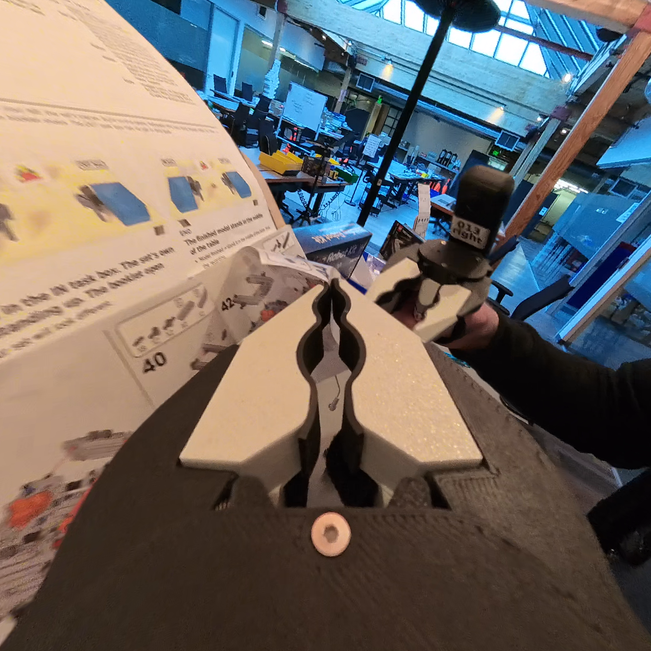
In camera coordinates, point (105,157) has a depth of 18.2 cm.
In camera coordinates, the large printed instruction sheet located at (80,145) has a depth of 17.1 cm.
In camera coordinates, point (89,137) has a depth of 17.6 cm.
